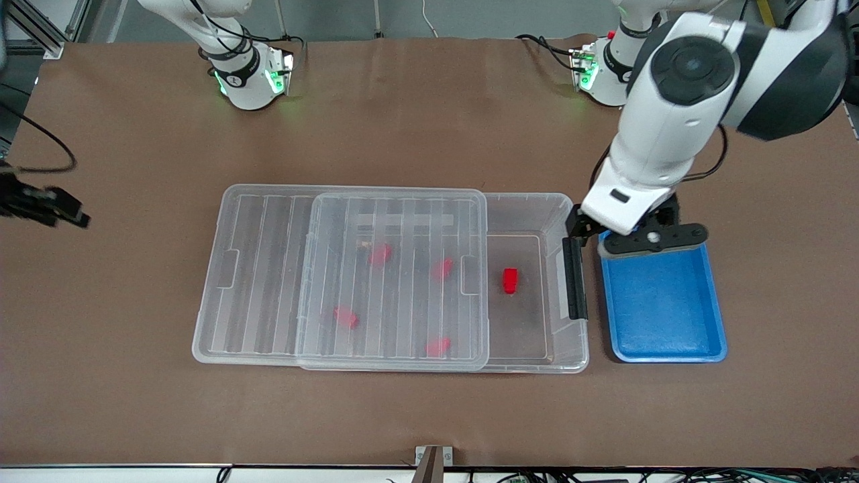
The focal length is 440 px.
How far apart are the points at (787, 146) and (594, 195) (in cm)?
109.0
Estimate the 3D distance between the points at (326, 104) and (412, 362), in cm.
82.6
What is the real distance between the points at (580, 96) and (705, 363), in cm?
78.8
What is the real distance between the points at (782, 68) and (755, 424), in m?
0.886
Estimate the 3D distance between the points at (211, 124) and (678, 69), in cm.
124.8
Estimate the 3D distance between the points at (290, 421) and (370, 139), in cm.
75.9
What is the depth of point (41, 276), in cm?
111.9
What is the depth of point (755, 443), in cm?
96.2
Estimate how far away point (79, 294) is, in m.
1.105
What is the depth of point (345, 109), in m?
1.299
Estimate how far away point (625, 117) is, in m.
0.457
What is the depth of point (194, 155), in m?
1.251
